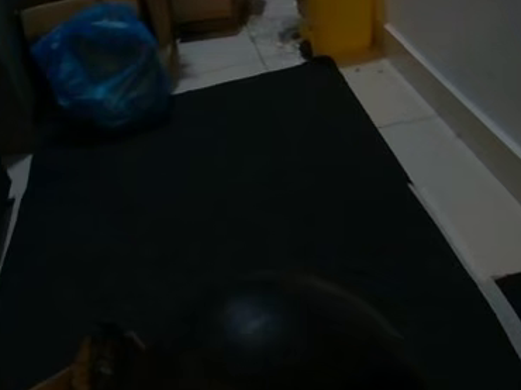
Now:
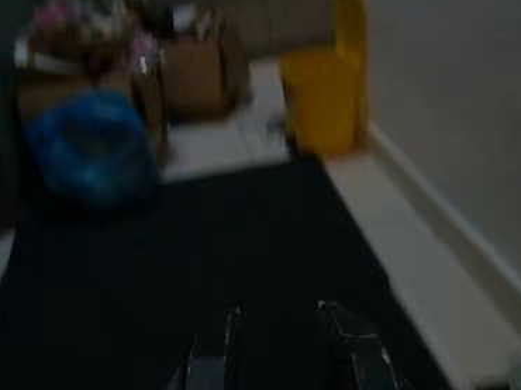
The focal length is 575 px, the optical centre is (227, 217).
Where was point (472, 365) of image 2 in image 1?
[494, 261]
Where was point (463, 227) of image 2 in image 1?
[486, 123]
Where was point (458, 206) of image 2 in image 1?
[480, 102]
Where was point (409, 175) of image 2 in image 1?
[428, 74]
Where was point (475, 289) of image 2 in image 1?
[497, 186]
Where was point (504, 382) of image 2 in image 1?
out of view
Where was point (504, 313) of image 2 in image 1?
out of view
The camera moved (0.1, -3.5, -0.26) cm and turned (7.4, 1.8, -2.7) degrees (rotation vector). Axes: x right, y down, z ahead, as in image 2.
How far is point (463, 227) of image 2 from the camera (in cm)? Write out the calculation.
Match in image 1: (486, 123)
Lens distortion: small
Without the rotation = (486, 123) rotated by (-7.4, -1.8, 2.7) degrees = (464, 210)
Parallax in y = 210 - 227 = -17 px
Pixels from centre = 210 - 217 = -7 px
Depth = (focal length × move down - pixels from centre × move ahead) / parallax = (575 × (-3.5) - (-7) × (-0.26)) / (-17) = (-2012.5 - 1.82) / (-17) = -2014.32 / (-17) = 118.5 cm
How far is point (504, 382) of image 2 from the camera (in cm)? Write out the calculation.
Match in image 1: out of view, so can't triangulate
Depth by eye ≈ 94.5 cm
